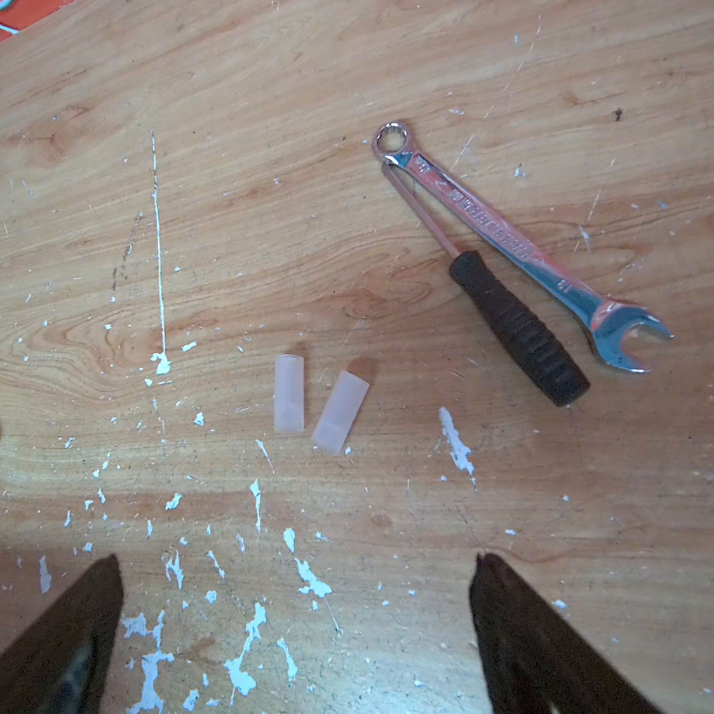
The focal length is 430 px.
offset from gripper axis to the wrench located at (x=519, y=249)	right: 11 centimeters; up: 3 centimeters
